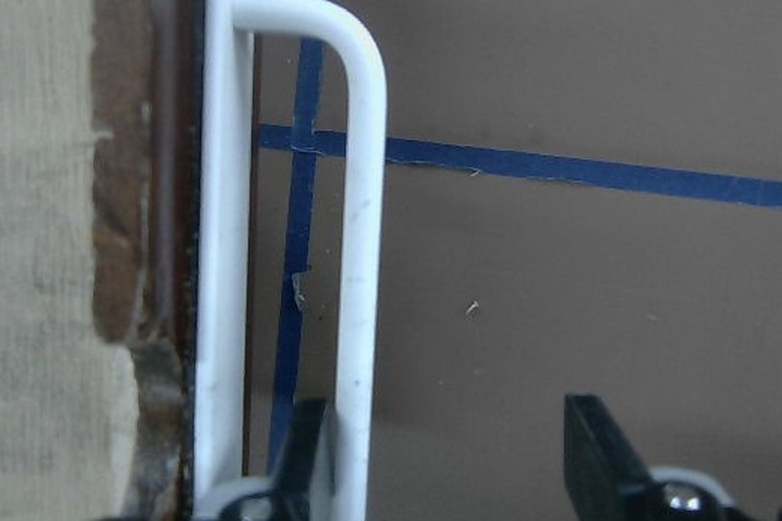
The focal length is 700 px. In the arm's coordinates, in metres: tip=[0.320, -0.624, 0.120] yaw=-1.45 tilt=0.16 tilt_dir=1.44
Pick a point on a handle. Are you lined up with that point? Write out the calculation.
Handle: pixel (238, 11)
Where the gripper would land: (474, 309)
Offset right in the picture ≈ -0.035 m
Offset up in the picture ≈ 0.093 m
Picture right, in the arm's axes = (cos(yaw), sin(yaw)) = (cos(-1.45), sin(-1.45)) = (0.121, -0.993)
Picture up, in the arm's axes = (-sin(yaw), cos(yaw)) = (0.993, 0.121)
Move = offset right × picture right + offset up × picture up = -0.035 × (0.121, -0.993) + 0.093 × (0.993, 0.121) = (0.088, 0.046) m
Target = tip + move = (0.320, -0.624) + (0.088, 0.046) = (0.408, -0.578) m
Distance to move = √(0.088² + 0.046²) = 0.099 m
Lined up (within 0.02 m)? 0.099 ≥ 0.02, so no
